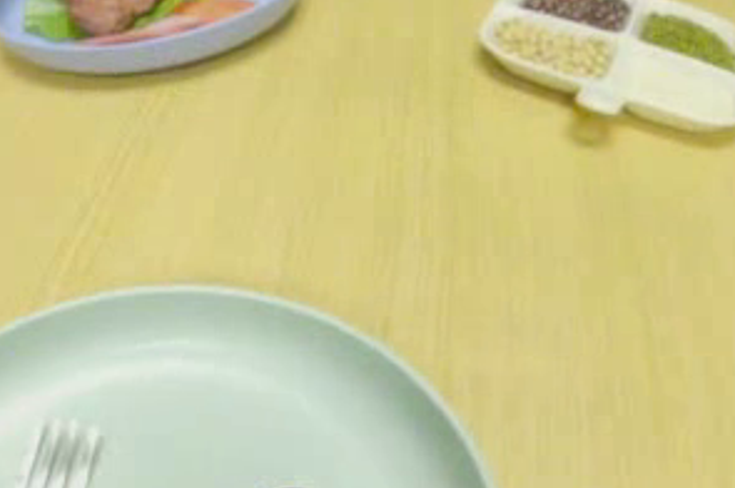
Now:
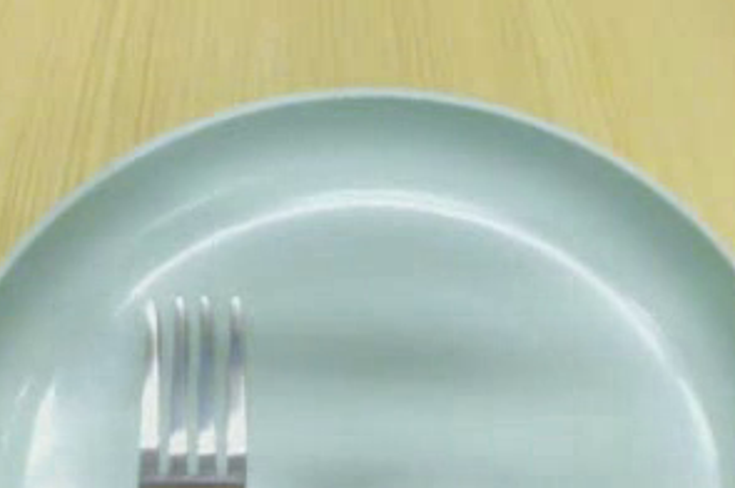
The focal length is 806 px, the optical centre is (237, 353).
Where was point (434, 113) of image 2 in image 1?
[255, 318]
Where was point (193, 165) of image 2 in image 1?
[77, 340]
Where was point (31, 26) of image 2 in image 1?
[24, 222]
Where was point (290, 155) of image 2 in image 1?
[149, 341]
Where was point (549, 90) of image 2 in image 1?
[394, 306]
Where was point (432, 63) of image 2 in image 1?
[304, 280]
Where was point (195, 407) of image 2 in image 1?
out of view
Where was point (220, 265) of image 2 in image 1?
[86, 413]
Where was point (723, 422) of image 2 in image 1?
out of view
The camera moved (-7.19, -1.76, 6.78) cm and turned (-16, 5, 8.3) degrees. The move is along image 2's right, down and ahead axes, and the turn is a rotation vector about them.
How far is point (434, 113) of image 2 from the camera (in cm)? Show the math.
In image 1: (255, 318)
Lens distortion: too large to triangulate
Depth by eye ≈ 18.3 cm
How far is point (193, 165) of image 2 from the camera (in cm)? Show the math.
In image 1: (77, 340)
Lens distortion: too large to triangulate
Depth by eye ≈ 18.5 cm
